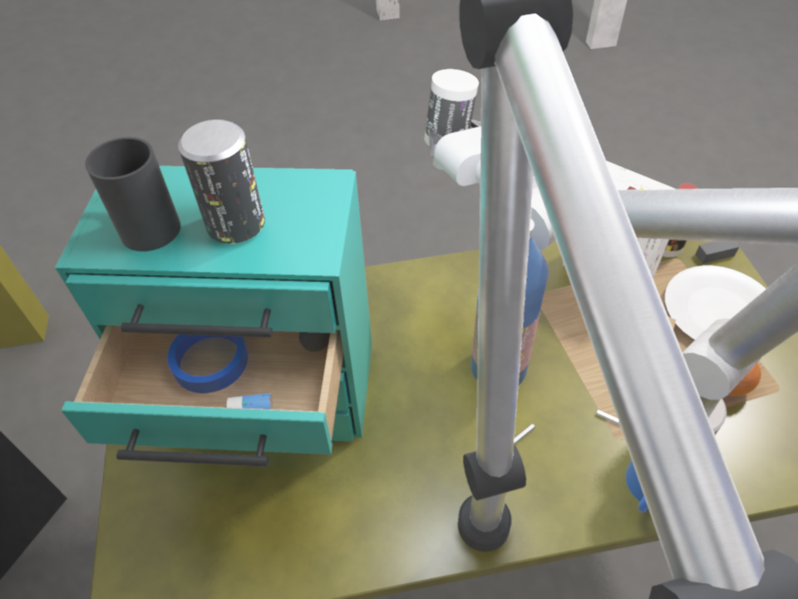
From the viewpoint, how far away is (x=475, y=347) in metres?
0.99

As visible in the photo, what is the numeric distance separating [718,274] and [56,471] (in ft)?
5.02

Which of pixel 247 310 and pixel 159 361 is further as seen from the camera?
pixel 159 361

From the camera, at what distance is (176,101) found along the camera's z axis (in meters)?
2.61

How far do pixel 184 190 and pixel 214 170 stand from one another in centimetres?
16.3

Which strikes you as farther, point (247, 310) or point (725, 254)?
point (725, 254)

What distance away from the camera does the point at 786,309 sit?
72.5 cm

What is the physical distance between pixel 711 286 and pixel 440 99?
1.853 ft

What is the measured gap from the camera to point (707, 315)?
110.5 centimetres

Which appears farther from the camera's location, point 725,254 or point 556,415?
point 725,254

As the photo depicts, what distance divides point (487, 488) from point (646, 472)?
0.44 meters

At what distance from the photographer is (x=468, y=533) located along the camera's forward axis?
857mm

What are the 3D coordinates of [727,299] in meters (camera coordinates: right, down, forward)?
(0.550, 0.001, 1.125)

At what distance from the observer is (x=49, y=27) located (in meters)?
3.00

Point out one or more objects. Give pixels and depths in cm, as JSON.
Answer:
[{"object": "can", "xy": [223, 180], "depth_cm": 67.0}, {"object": "ball", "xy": [314, 340], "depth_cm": 82.9}]

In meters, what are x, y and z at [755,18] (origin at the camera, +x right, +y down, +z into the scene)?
(1.533, -1.207, 2.892)

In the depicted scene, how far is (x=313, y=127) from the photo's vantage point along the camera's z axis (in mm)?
2479

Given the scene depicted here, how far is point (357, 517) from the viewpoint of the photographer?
0.91m
